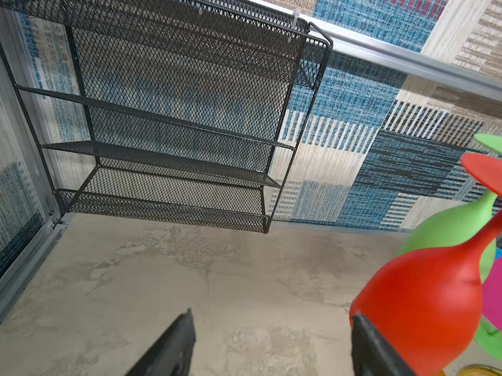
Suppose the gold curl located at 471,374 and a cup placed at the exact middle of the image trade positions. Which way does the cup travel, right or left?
Right
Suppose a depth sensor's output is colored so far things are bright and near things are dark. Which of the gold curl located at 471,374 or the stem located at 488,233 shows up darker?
The stem
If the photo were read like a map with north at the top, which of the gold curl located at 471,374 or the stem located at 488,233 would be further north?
The stem
